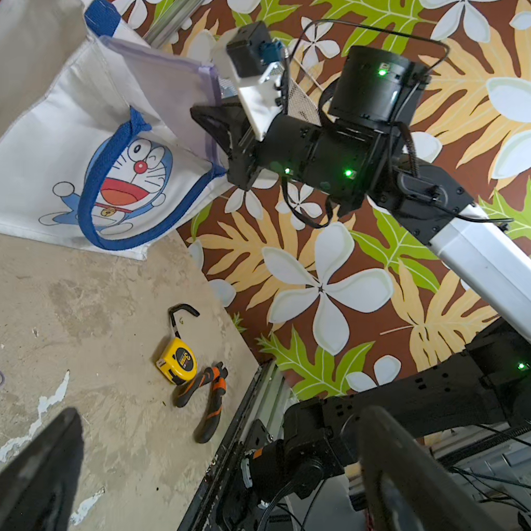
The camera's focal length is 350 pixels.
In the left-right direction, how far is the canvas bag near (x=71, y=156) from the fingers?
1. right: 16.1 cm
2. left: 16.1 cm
2
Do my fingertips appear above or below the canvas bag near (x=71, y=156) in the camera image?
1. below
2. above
1
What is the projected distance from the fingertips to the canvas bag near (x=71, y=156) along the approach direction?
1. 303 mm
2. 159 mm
1
